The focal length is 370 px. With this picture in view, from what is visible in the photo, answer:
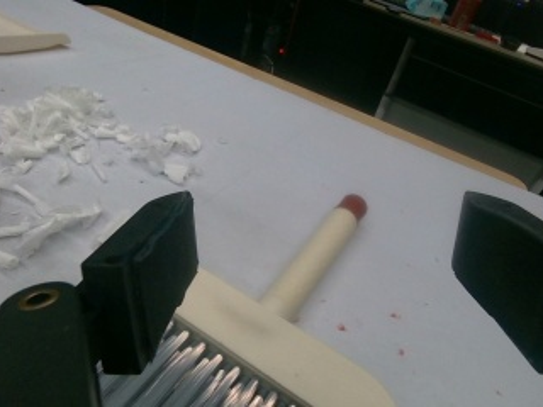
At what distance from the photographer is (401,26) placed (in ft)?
3.558

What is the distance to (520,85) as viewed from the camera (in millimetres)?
1430

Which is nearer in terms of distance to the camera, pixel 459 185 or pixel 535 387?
pixel 535 387

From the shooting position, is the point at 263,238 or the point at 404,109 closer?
the point at 263,238

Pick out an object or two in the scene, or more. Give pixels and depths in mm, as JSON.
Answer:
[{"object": "brush", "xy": [294, 338], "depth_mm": 188}]

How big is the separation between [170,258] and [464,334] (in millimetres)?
221

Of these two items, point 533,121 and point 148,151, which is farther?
point 533,121

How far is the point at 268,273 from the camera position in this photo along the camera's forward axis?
237 mm

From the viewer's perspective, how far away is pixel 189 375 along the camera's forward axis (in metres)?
0.174

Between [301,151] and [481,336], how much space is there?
0.757 ft

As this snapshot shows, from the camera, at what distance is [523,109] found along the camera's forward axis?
1459 mm

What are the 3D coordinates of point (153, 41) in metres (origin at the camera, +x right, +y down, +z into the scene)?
(-0.173, -0.239, 0.553)

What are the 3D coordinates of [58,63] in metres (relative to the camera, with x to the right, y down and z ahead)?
(-0.234, -0.154, 0.420)

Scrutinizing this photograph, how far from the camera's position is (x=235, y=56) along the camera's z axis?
1.850 metres

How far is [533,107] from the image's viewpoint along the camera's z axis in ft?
4.717

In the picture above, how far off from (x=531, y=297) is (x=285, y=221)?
21.8cm

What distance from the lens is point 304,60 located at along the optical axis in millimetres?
1874

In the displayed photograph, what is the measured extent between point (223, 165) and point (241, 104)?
14.3 cm
